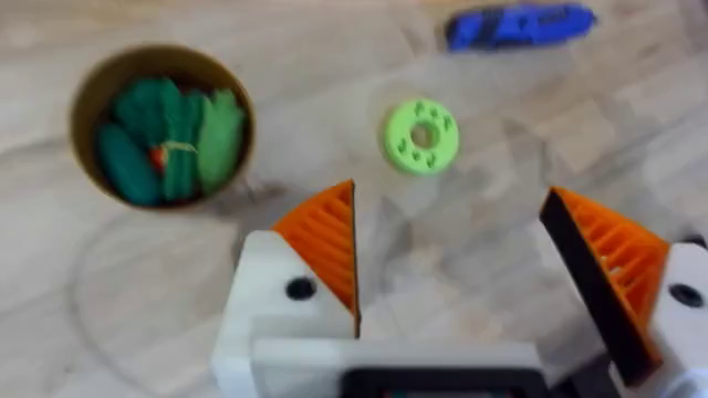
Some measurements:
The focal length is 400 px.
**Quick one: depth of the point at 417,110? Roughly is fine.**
49 centimeters

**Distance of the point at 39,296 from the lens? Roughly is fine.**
37 centimeters

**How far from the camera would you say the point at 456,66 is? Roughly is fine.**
54 centimeters

